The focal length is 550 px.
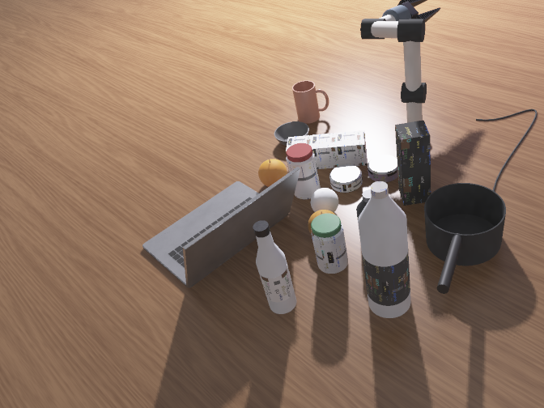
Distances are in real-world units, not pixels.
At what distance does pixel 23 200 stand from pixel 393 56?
51.83 inches

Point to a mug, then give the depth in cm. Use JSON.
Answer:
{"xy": [308, 101], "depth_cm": 166.0}

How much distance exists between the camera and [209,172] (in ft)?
5.294

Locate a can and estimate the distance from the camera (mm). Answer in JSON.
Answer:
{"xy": [383, 168], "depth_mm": 1409}

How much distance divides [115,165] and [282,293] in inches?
33.75

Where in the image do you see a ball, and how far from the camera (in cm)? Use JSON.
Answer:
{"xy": [325, 200], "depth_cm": 132.1}

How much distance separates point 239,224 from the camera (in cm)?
120.8

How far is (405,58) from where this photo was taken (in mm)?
1360

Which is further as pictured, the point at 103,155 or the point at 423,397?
the point at 103,155

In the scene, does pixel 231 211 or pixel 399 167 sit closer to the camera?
pixel 399 167

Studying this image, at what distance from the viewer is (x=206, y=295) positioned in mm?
1248

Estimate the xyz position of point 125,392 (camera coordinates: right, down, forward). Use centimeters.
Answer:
(-28.7, 37.1, 109.6)

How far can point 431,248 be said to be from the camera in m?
1.197

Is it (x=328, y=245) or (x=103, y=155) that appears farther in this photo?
(x=103, y=155)

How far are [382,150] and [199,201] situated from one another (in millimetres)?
530

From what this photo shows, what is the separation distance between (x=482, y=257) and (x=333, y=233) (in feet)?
1.072

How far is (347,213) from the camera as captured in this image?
136.0 cm

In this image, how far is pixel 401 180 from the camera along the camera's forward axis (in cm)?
129.2

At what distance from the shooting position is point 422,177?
4.206ft

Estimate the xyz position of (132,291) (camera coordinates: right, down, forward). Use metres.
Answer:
(-0.327, 0.204, 1.305)
